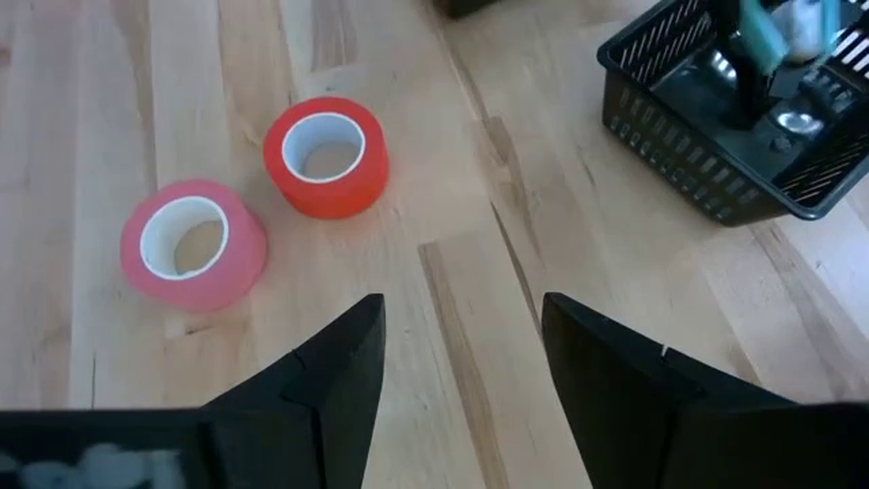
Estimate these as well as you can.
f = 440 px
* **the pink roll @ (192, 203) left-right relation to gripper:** left
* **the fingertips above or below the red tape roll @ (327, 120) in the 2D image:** below
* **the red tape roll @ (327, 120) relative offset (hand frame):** left 6.5 centimeters, up 3.5 centimeters and forward 14.5 centimeters
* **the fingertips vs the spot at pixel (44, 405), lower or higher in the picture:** higher
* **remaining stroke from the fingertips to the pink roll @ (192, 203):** 11.5 centimeters
